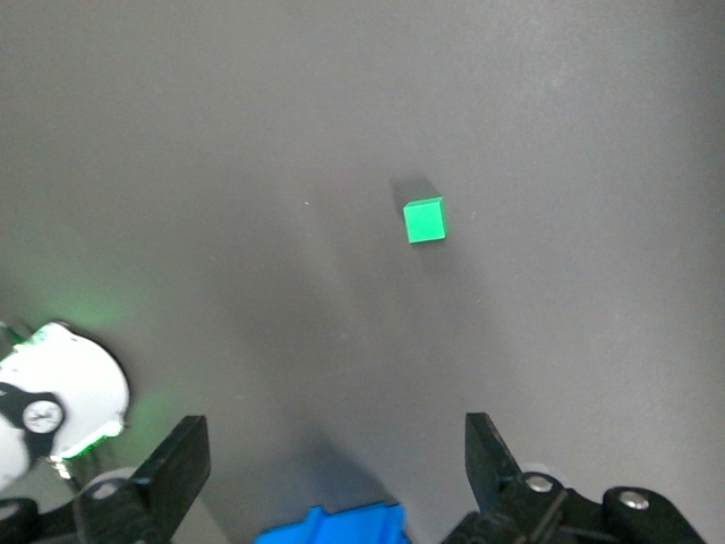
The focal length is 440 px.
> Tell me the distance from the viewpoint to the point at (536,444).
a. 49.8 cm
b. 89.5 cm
a. 49.8 cm
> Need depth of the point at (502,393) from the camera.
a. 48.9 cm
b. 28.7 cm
a. 48.9 cm
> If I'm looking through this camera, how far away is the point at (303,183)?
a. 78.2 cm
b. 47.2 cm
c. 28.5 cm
b. 47.2 cm
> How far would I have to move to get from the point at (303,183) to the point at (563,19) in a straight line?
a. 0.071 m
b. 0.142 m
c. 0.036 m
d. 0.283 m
d. 0.283 m
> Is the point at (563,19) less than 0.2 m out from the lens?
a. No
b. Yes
a. No
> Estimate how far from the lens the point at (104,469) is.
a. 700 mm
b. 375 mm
a. 700 mm
